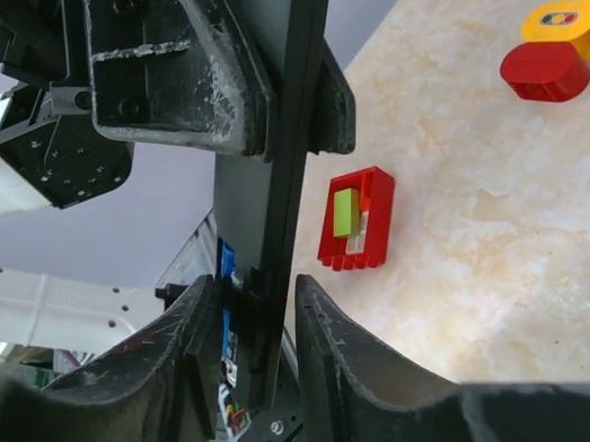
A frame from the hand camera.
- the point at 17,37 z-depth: 22.1 centimetres
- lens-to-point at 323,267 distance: 55.2 centimetres
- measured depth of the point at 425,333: 42.6 centimetres
